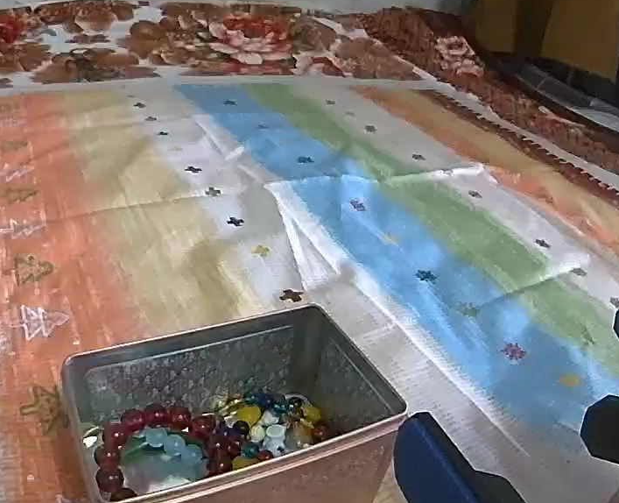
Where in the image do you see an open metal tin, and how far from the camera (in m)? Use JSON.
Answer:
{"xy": [255, 485], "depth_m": 0.196}

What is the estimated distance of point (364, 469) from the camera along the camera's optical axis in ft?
0.763

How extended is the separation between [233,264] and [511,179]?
1.622ft

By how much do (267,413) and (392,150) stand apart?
0.526m

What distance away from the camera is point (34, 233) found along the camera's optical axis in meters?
0.426

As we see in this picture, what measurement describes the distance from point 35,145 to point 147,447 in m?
0.464

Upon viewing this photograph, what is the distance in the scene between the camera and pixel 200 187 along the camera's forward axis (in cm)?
54.8

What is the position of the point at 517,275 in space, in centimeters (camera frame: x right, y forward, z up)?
(20.8, 50.8, -2.2)

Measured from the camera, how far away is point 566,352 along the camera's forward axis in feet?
1.348

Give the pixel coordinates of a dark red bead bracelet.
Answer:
(158, 421)

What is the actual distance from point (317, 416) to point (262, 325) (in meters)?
0.069

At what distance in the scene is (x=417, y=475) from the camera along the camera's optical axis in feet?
0.339

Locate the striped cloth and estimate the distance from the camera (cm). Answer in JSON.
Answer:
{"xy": [79, 182], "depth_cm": 51.8}

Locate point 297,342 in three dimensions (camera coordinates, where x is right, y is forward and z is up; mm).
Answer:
(-6, 300, -50)

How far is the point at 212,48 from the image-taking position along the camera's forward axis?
1.036 meters

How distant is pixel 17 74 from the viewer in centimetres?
80.4

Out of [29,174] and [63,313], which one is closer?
[63,313]

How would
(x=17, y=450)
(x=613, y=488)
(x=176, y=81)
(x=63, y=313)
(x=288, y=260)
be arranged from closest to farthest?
(x=17, y=450)
(x=613, y=488)
(x=63, y=313)
(x=288, y=260)
(x=176, y=81)

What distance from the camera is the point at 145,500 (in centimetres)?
17.4

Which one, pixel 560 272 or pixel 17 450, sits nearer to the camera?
pixel 17 450

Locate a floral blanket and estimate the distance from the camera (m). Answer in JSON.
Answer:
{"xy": [212, 30], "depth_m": 1.069}
